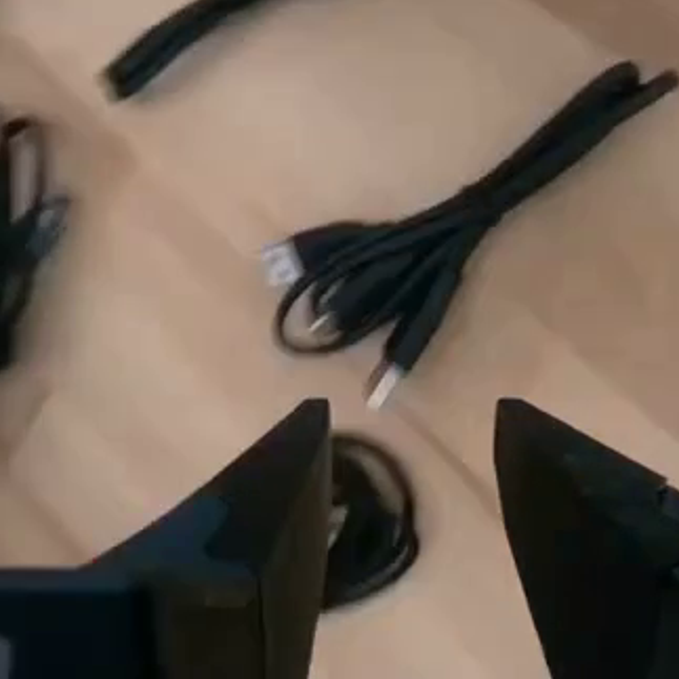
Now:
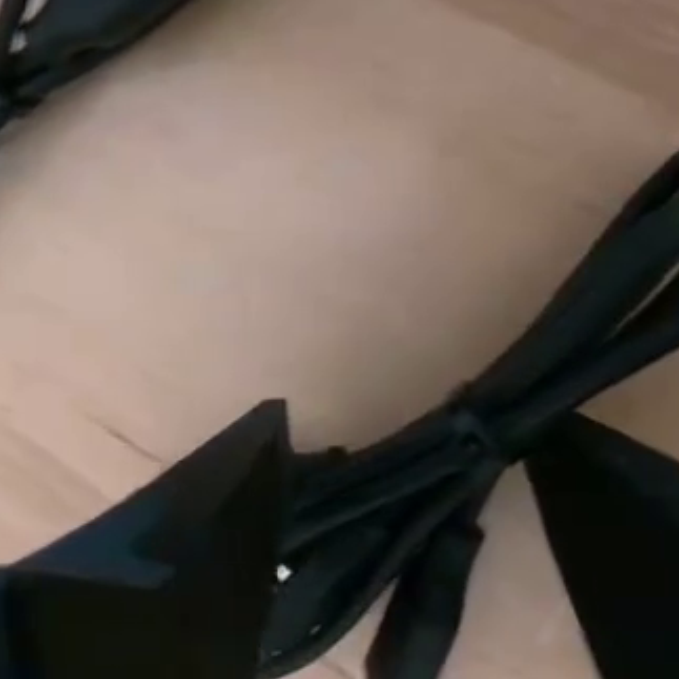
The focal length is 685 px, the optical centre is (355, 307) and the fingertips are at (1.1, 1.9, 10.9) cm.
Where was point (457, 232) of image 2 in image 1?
[477, 106]
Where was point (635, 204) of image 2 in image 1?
[575, 95]
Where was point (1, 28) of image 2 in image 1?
out of view
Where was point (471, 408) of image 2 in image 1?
[468, 195]
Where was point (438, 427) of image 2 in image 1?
[449, 206]
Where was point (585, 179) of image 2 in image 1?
[550, 82]
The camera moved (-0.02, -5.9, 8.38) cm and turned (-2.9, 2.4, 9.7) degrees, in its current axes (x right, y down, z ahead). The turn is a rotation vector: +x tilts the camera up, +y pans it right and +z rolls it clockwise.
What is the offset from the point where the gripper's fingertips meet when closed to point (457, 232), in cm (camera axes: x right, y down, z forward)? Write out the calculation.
In image 1: (477, 106)
Lens distortion: small
Without the rotation = (477, 106) rotated by (2.9, -2.4, -9.7) degrees = (411, 54)
Disparity in y = 54 - 232 = -178 px
Pixels from centre = 54 - 307 = -253 px
Depth = (focal length * move down - pixels from centre * move ahead) / disparity = (685 * (-5.9) - (-253) * 8.38) / (-178) = (-4041.5 - (-2120.14)) / (-178) = -1921.36 / (-178) = 10.8 cm
Right of the camera = (x - centre x) * depth / focal length = (457 - 355) * 10.8 / 685 = 1.6 cm
Down from the camera = (y - centre y) * depth / focal length = (232 - 307) * 10.8 / 685 = -1.2 cm
Offset = (right, down, depth) - fingertips = (1.6, -1.2, 10.8) - (1.1, 1.9, 10.9) = (0.5, -3.1, -0.1) cm
If I closed now, would that point be between the fingertips? no
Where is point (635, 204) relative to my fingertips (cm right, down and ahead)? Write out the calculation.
In image 1: (575, 95)
Lens distortion: small
Without the rotation = (575, 95) rotated by (2.9, -2.4, -9.7) degrees = (506, 27)
Disparity in y = 27 - 204 = -177 px
Pixels from centre = 27 - 307 = -280 px
Depth = (focal length * move down - pixels from centre * move ahead) / disparity = (685 * (-5.9) - (-280) * 8.38) / (-177) = (-4041.5 - (-2346.4)) / (-177) = -1695.1 / (-177) = 9.6 cm
Right of the camera = (x - centre x) * depth / focal length = (635 - 355) * 9.6 / 685 = 3.9 cm
Down from the camera = (y - centre y) * depth / focal length = (204 - 307) * 9.6 / 685 = -1.4 cm
Offset = (right, down, depth) - fingertips = (3.9, -1.4, 9.6) - (1.1, 1.9, 10.9) = (2.8, -3.3, -1.3) cm
If I closed now, would that point be between the fingertips? no
